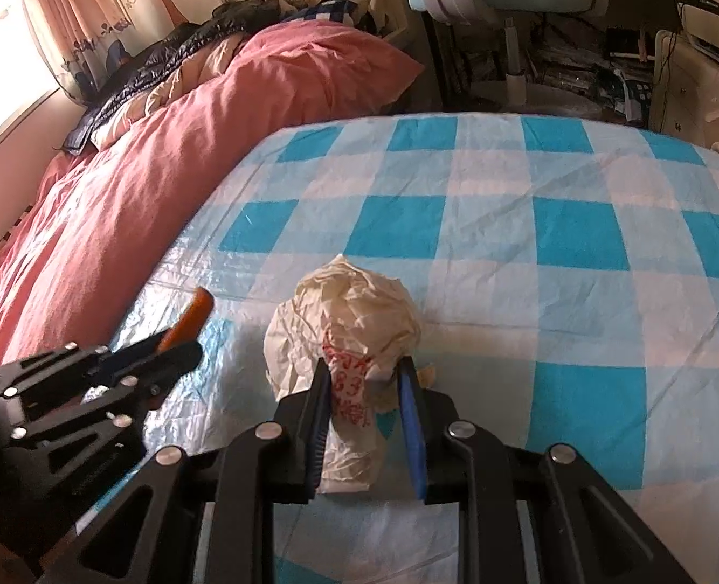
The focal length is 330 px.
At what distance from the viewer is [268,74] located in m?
0.41

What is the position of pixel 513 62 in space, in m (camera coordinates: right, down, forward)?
(0.374, -0.559, 0.599)

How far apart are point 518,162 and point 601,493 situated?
0.22 meters

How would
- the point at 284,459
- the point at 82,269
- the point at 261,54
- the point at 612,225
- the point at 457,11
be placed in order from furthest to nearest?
the point at 261,54 → the point at 457,11 → the point at 82,269 → the point at 612,225 → the point at 284,459

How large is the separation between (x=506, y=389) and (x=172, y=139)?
43.5 cm

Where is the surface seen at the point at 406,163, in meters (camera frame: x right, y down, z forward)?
(0.036, -0.099, 0.240)

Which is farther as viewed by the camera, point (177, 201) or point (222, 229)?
point (177, 201)

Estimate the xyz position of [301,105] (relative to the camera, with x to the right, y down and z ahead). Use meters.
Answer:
(-0.083, -0.264, 0.414)

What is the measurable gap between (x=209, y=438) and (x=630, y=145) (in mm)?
360

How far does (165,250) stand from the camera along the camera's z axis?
275 mm

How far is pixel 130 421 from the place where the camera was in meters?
0.09

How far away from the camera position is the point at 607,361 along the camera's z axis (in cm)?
11.6

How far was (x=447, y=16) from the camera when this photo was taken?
0.41 meters

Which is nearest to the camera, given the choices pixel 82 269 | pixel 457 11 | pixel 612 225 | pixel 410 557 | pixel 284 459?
pixel 284 459

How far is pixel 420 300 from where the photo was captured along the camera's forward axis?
0.550ft

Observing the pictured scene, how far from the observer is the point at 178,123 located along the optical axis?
1.200ft

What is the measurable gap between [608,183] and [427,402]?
0.20 meters

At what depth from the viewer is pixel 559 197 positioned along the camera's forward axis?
17.8cm

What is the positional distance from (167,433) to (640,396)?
0.813 feet

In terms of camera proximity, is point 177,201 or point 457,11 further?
point 457,11

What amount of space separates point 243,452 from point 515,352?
0.12 m

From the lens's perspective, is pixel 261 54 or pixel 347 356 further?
pixel 261 54

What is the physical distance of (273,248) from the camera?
227 mm
